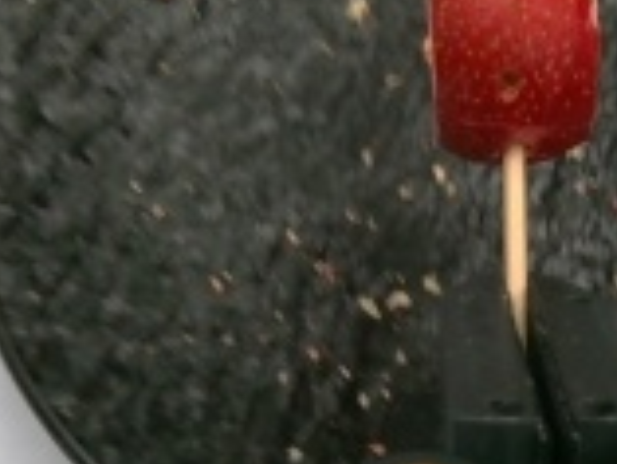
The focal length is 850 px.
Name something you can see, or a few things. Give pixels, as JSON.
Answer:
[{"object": "skewer", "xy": [516, 249]}]

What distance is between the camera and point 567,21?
0.10 meters

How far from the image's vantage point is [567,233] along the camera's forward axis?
0.549ft

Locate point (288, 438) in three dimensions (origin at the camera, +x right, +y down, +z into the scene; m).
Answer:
(-0.003, 0.034, 0.141)

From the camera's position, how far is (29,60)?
0.571 feet

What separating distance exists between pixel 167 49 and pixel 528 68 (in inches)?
4.15

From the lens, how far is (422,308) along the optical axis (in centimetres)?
15.9

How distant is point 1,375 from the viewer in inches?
6.50

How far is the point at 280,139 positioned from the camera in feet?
0.58

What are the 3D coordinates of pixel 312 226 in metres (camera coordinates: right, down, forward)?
(0.001, -0.001, 0.168)

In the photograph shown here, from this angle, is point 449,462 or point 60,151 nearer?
point 449,462

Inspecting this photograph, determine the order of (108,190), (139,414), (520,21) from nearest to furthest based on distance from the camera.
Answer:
(520,21) < (139,414) < (108,190)

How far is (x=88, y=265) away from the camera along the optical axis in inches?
6.12

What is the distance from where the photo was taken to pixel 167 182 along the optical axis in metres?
0.17

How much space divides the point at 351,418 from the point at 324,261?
0.03 m

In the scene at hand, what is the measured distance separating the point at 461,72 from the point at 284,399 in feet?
0.23

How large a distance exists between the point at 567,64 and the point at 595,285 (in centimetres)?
7.8

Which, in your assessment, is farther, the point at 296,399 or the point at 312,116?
the point at 312,116
